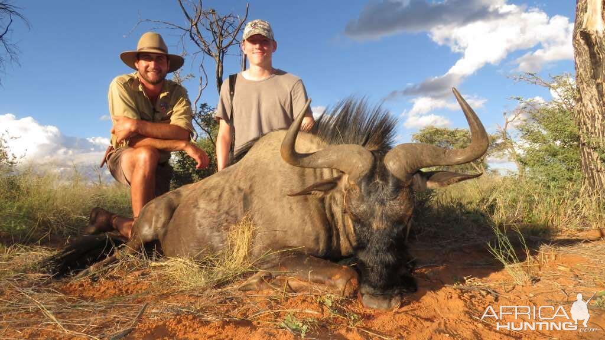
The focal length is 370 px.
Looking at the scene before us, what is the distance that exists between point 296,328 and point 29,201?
5.40m

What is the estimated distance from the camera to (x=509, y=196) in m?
5.52

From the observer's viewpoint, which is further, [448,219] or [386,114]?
[448,219]

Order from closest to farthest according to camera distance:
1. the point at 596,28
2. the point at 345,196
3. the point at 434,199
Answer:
1. the point at 345,196
2. the point at 596,28
3. the point at 434,199

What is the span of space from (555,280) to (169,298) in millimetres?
3123

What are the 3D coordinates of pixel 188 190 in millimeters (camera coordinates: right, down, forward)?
(-1253, 231, 4027)

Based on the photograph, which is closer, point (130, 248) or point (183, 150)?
point (130, 248)

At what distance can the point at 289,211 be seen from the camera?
3275 millimetres

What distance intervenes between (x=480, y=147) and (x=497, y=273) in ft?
4.30

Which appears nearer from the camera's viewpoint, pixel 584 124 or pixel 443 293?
pixel 443 293

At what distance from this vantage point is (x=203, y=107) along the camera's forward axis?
973 cm

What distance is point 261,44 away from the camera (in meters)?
4.83

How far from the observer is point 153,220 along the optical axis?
150 inches

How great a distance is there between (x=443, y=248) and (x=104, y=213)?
4.06 meters

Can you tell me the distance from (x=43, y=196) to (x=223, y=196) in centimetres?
413

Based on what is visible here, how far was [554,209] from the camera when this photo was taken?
4.89 meters

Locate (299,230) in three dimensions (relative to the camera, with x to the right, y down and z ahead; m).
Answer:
(-0.02, 0.53, 3.18)

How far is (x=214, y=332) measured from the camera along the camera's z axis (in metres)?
2.12

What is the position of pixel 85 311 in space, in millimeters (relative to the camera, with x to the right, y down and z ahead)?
(-1510, 987, 2549)

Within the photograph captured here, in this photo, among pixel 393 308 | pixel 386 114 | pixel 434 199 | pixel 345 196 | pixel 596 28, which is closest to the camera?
pixel 393 308

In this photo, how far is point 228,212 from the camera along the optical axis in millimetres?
3557

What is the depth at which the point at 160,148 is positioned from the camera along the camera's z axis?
4602mm

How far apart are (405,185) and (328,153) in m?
0.64
